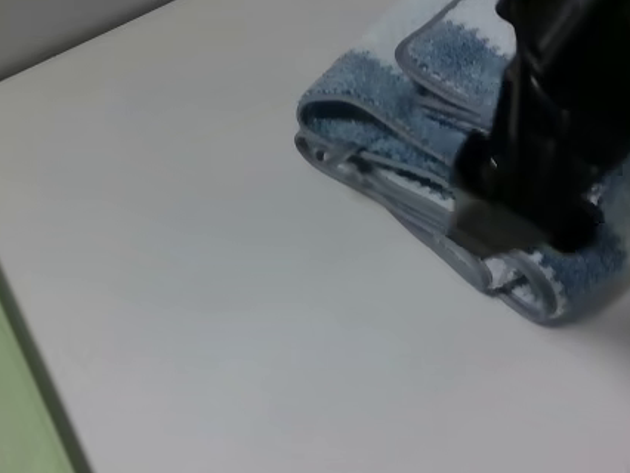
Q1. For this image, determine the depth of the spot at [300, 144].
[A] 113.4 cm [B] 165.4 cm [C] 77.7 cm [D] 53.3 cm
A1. [D] 53.3 cm

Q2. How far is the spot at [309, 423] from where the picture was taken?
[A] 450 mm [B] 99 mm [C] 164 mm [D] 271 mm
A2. [A] 450 mm

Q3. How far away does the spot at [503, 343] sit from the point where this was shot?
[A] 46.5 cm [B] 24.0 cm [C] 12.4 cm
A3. [A] 46.5 cm

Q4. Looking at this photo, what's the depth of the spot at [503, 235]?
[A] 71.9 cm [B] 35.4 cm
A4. [B] 35.4 cm

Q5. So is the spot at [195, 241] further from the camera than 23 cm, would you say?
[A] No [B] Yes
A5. [B] Yes

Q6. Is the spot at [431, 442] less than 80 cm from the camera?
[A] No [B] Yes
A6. [B] Yes

